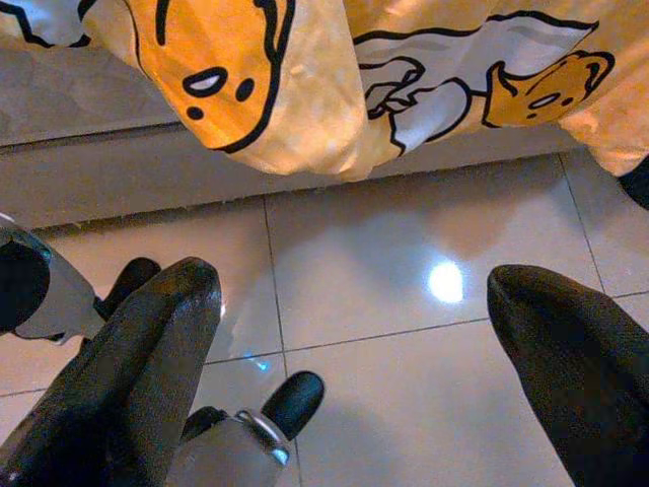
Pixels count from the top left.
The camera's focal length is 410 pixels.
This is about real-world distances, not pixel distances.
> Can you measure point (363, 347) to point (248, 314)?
~0.195 m
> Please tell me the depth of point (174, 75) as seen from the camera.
~0.207 m
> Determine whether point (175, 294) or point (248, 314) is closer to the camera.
point (175, 294)
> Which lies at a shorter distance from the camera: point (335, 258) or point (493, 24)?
point (493, 24)
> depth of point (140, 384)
~0.063 m
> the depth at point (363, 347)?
~0.662 m
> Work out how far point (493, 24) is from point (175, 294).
~0.346 m
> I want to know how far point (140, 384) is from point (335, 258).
~0.629 m
